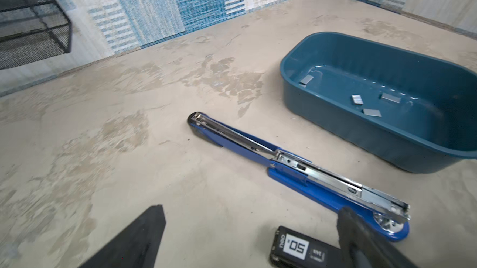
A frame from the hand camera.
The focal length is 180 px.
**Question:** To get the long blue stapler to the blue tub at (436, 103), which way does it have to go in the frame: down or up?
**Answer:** up

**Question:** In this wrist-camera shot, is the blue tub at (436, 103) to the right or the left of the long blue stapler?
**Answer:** right

